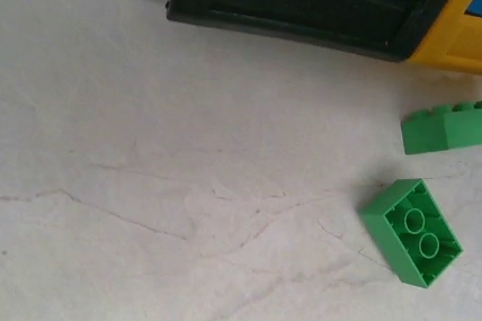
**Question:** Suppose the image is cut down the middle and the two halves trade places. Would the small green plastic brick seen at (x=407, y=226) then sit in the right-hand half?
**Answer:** No.

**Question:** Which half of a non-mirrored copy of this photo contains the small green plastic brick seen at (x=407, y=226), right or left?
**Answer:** Right.

